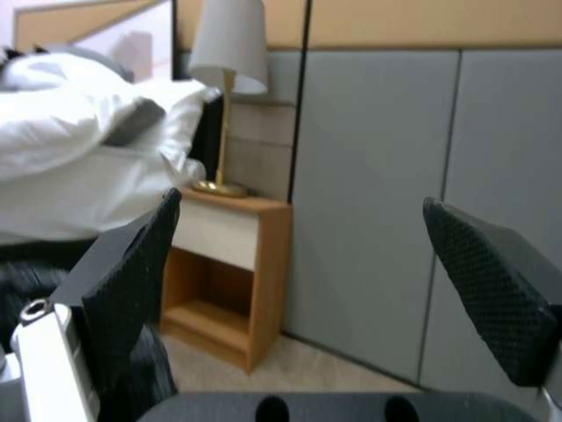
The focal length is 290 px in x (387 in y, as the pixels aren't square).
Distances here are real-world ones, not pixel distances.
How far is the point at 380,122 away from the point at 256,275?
0.596 m

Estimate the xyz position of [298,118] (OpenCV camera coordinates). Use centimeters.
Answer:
(6.3, -27.7, 114.1)

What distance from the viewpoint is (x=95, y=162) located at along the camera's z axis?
0.802 meters

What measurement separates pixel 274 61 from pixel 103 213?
0.754 meters

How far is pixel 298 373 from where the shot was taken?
99.0cm

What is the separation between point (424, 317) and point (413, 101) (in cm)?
56.5

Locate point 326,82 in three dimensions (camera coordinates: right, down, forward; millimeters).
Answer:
(170, -369, 1093)

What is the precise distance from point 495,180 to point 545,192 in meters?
0.129

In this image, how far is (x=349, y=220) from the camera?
42.77 inches

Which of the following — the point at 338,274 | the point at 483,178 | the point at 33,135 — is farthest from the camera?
the point at 338,274

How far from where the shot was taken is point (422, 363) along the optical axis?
3.318 feet

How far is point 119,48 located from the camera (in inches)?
55.84

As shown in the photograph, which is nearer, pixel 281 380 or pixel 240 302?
pixel 281 380

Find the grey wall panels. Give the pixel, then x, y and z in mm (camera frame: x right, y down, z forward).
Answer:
(375,194), at (340, -47, 1048)

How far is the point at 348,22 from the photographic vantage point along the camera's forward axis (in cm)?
105.5

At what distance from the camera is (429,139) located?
0.973m

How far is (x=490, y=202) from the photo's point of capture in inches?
36.01

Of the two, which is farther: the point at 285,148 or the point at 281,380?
the point at 285,148
